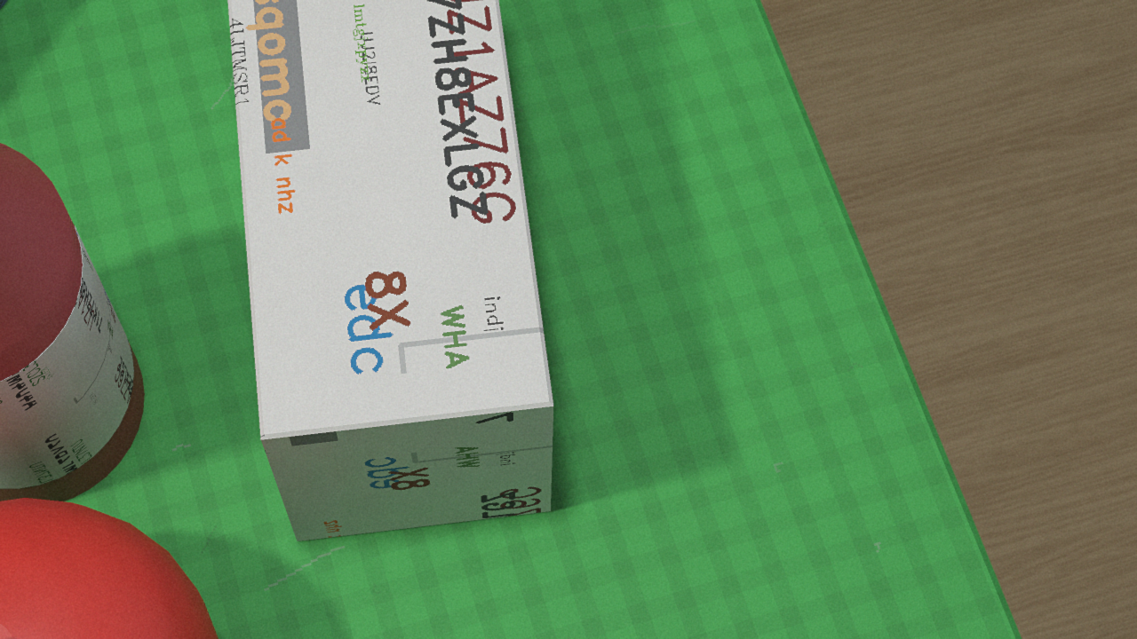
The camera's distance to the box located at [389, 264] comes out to 43 centimeters.
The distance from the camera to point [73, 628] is 40 centimeters.
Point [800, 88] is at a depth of 154 centimeters.
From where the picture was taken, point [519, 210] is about 43 centimeters away.
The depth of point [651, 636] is 47 centimeters.
